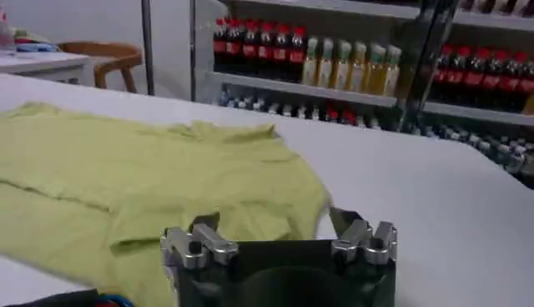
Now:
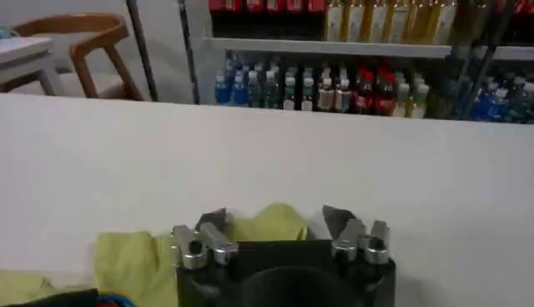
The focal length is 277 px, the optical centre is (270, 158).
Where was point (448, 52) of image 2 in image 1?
[394, 102]
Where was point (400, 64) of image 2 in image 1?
[361, 110]
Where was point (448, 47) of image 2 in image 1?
[394, 99]
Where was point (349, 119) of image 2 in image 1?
[294, 120]
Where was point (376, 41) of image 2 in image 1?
[341, 89]
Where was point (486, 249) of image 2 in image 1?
[340, 168]
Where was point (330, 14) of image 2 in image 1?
[306, 65]
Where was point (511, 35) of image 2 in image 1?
[438, 96]
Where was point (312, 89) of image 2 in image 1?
hidden
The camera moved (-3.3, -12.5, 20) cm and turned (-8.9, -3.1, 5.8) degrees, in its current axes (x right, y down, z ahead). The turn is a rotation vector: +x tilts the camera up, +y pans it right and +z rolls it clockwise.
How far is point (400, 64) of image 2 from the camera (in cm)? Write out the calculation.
Match in image 1: (361, 110)
Lens distortion: small
With the camera's turn undone = (361, 110) rotated by (8.9, 3.1, -5.8) degrees = (374, 52)
Disparity in x = 374 − 400 = -26 px
Pixels from centre = 374 − 270 = 104 px
Depth = (focal length × move right − pixels from centre × move ahead) ÷ disparity = (277 × (-3.3) − 104 × 20) ÷ (-26) = (-914.1 − 2080) ÷ (-26) = -2994.1 ÷ (-26) = 115.2 cm
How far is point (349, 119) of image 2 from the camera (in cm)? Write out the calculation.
Match in image 1: (294, 120)
Lens distortion: small
With the camera's turn undone = (294, 120) rotated by (8.9, 3.1, -5.8) degrees = (304, 71)
Disparity in y = 71 − 119 = -48 px
Pixels from centre = 71 − 158 = -87 px
Depth = (focal length × move down − pixels from centre × move ahead) ÷ disparity = (277 × (-12.5) − (-87) × 20) ÷ (-48) = (-3462.5 − (-1740)) ÷ (-48) = -1722.5 ÷ (-48) = 35.9 cm
